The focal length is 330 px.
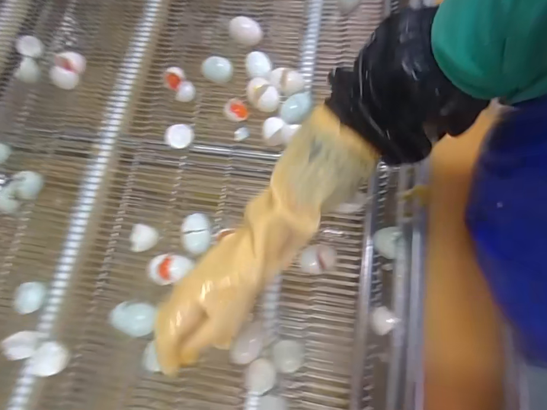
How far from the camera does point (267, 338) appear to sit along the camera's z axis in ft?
1.55

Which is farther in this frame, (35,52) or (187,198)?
(35,52)

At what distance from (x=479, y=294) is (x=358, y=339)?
0.16 meters

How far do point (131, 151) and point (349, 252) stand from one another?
414 millimetres

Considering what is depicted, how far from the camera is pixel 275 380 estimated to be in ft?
1.46

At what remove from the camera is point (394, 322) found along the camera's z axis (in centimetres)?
41.7

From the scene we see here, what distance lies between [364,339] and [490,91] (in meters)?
0.34

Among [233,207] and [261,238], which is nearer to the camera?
[261,238]

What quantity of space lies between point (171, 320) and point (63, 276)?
1.045 feet

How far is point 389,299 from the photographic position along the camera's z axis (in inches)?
17.10

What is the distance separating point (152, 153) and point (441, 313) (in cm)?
51.1

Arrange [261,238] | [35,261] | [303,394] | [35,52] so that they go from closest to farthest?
[261,238] < [303,394] < [35,261] < [35,52]

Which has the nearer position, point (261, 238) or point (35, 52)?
point (261, 238)

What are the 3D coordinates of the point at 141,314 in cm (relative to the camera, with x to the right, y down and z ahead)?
(-18.6, 15.5, 47.4)

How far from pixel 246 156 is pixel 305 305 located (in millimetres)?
262

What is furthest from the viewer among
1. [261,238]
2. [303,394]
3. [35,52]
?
[35,52]

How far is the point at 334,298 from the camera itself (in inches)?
18.85

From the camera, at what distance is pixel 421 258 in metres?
0.42

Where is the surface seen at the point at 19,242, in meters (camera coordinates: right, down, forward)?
(-0.412, 0.061, 0.549)

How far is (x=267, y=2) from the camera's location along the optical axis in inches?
27.58

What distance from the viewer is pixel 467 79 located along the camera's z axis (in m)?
0.23

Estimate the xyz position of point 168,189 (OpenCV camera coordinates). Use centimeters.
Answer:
(-17.6, -2.6, 56.0)

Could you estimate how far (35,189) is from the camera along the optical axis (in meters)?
0.56
